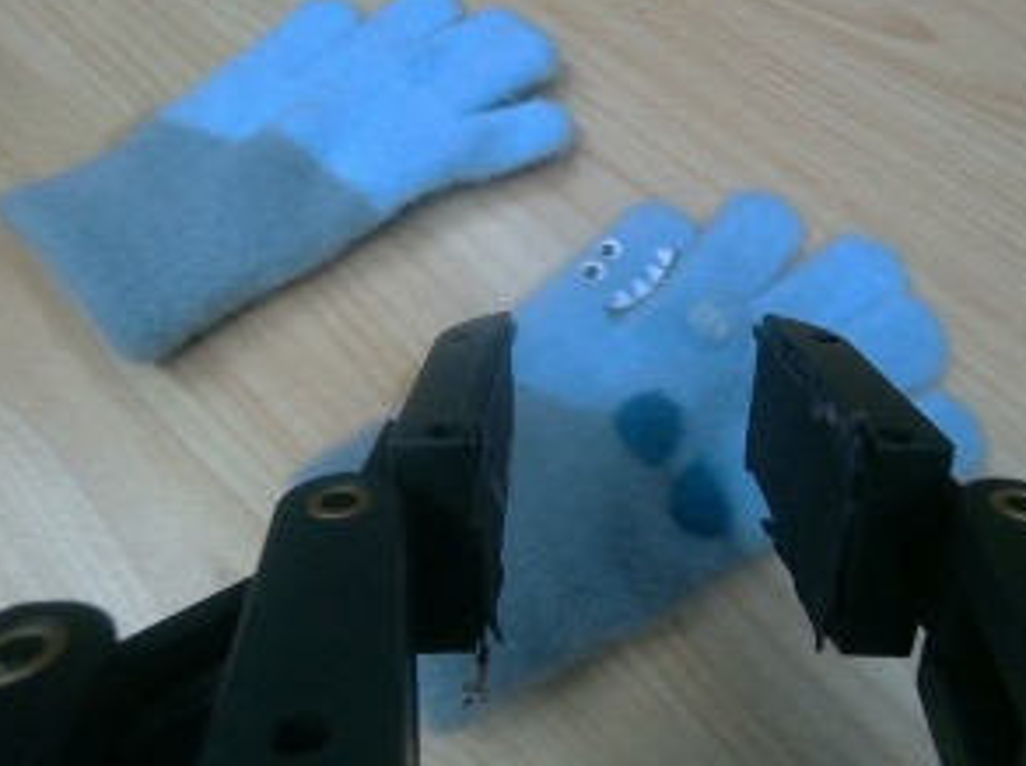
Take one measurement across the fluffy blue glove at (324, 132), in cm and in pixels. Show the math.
True span ≈ 12.7 cm
Endpoints: (52, 275), (530, 25)
Span in pixels = sqrt((530 - 52)^2 + (275 - 25)^2) = 539 px
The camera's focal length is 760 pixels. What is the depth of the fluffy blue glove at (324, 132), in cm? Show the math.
Depth = focal length * true span / span in pixels = 760 * 12.7 / 539 = 17.9 cm
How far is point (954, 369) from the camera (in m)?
0.167
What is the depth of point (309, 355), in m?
0.170
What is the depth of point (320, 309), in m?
0.175
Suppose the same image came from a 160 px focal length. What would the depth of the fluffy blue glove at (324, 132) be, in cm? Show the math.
Depth = focal length * true span / span in pixels = 160 * 12.7 / 539 = 3.8 cm
